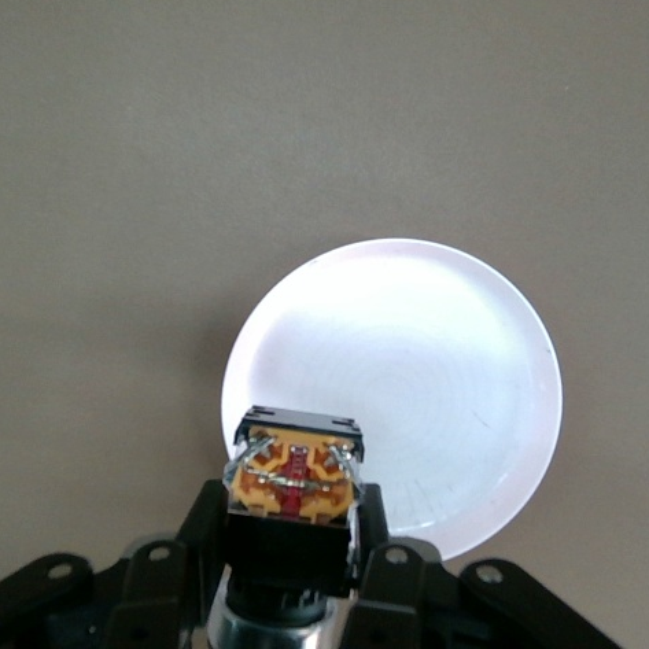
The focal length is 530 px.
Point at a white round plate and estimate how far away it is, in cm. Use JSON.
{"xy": [401, 336], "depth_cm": 29.6}
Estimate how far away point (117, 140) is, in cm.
28.3
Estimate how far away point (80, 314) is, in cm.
29.4
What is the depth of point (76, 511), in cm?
30.8
